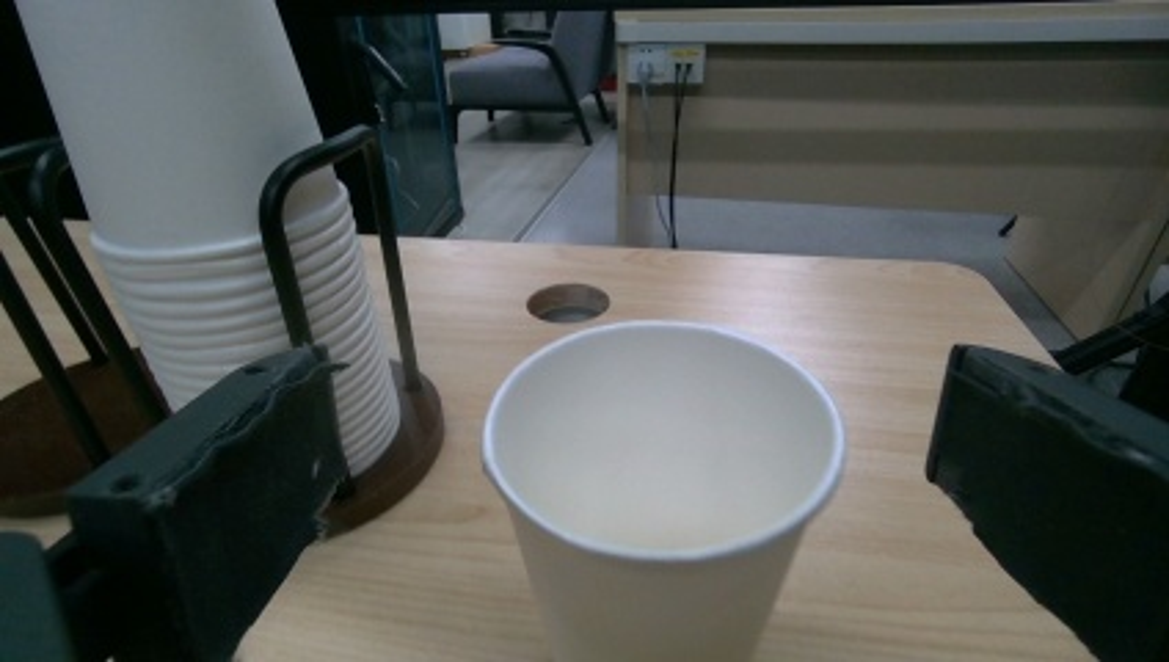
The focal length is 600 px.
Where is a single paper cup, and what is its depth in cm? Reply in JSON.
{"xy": [663, 484], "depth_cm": 17.7}
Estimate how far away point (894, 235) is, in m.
2.088
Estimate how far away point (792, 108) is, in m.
1.322
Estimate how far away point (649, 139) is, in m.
1.405
